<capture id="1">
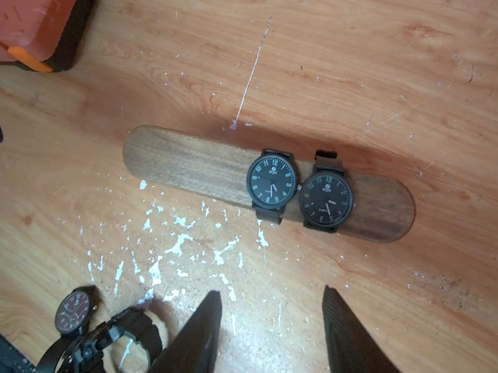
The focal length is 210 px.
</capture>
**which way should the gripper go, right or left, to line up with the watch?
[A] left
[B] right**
B

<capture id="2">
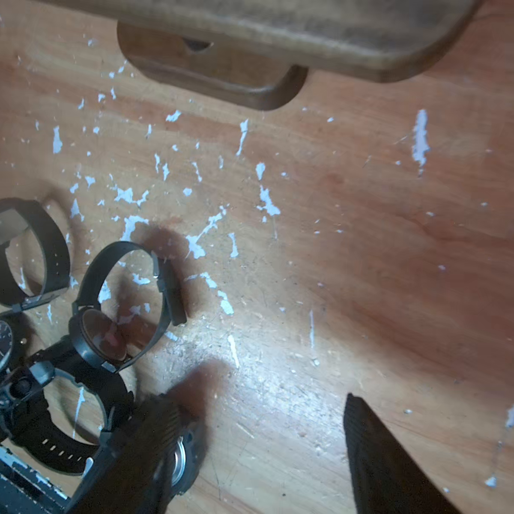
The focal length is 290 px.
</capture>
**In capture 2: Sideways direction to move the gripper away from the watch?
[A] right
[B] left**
A

